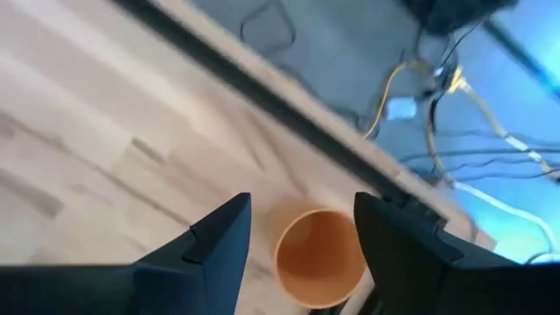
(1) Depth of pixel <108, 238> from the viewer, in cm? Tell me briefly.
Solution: I'd estimate 28.0 centimetres.
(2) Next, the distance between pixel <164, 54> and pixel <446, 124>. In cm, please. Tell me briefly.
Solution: Roughly 47.8 centimetres in a straight line.
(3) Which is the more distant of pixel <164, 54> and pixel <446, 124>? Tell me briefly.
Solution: Pixel <446, 124> is farther.
